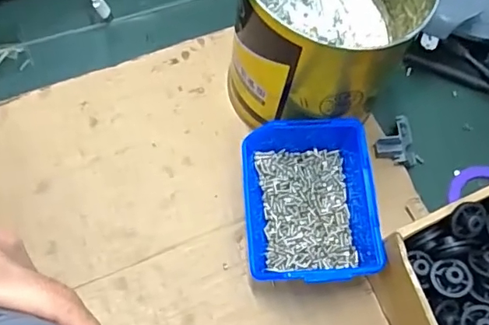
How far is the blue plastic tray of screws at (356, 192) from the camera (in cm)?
35.0
